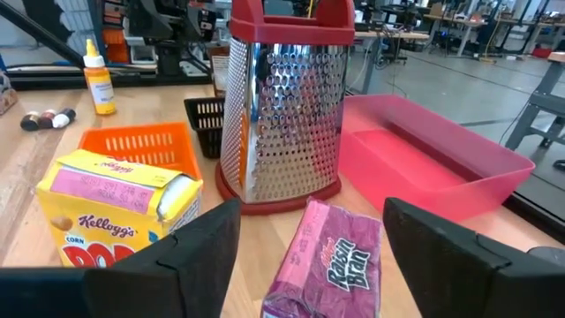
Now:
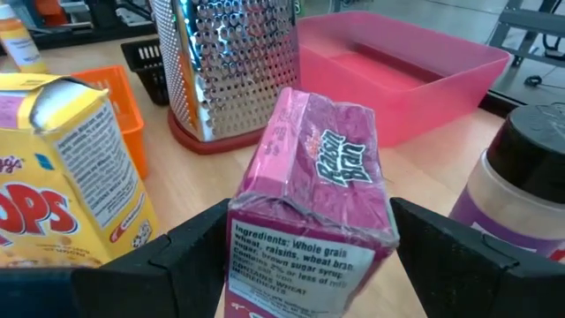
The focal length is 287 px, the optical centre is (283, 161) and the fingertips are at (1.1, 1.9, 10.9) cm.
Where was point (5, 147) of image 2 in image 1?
[127, 220]
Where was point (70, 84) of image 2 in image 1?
[183, 178]
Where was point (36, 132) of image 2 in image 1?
[159, 219]
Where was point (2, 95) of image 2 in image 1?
[139, 187]
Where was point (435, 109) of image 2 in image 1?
[460, 205]
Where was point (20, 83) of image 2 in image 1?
[151, 178]
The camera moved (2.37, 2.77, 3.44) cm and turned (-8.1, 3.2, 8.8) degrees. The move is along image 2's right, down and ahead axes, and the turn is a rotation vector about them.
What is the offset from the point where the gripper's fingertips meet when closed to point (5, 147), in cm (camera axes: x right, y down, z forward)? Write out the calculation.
Match in image 1: (127, 220)
Lens distortion: small
With the camera's turn undone = (127, 220) rotated by (8.1, -3.2, -8.8) degrees = (118, 204)
Shift in x = 118 − 5 = 113 px
Pixels from centre = 118 − 283 = -165 px
Depth = (focal length × move right − pixels from centre × move ahead) ÷ shift = (287 × 2.37 − (-165) × 3.44) ÷ 113 = (680.19 − (-567.6)) ÷ 113 = 1247.79 ÷ 113 = 11.0 cm
Right of the camera ≈ -10.8 cm
Down from the camera ≈ -0.6 cm
From the fingertips = (right, down, depth) − fingertips = (-10.8, -0.6, 11.0) − (1.1, 1.9, 10.9) = (-11.9, -2.5, 0.1) cm
Between the fingers? no
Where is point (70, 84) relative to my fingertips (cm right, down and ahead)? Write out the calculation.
Match in image 1: (183, 178)
Lens distortion: small
With the camera's turn undone = (183, 178) rotated by (8.1, -3.2, -8.8) degrees = (166, 154)
Shift in x = 166 − 70 = 96 px
Pixels from centre = 166 − 283 = -117 px
Depth = (focal length × move right − pixels from centre × move ahead) ÷ shift = (287 × 2.37 − (-117) × 3.44) ÷ 96 = (680.19 − (-402.48)) ÷ 96 = 1082.67 ÷ 96 = 11.3 cm
Right of the camera ≈ -8.6 cm
Down from the camera ≈ -3.0 cm
From the fingertips = (right, down, depth) − fingertips = (-8.6, -3.0, 11.3) − (1.1, 1.9, 10.9) = (-9.7, -4.9, 0.4) cm
Between the fingers? no
